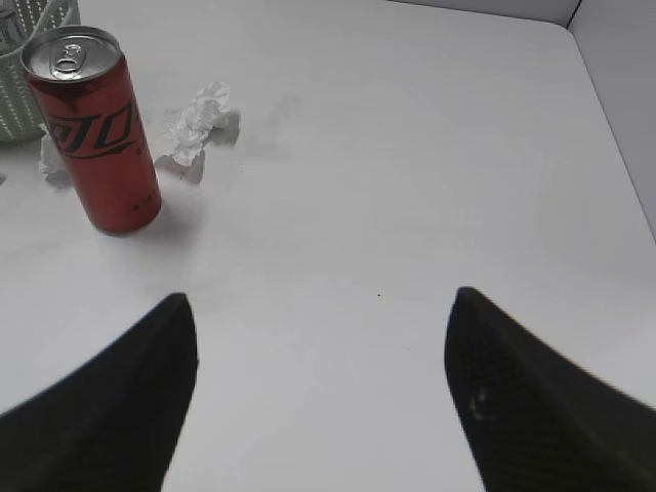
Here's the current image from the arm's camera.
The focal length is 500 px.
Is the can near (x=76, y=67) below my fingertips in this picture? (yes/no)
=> no
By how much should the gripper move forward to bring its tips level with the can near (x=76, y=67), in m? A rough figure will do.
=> approximately 0.19 m
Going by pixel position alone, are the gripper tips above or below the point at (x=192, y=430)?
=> above
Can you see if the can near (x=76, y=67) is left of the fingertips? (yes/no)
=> yes
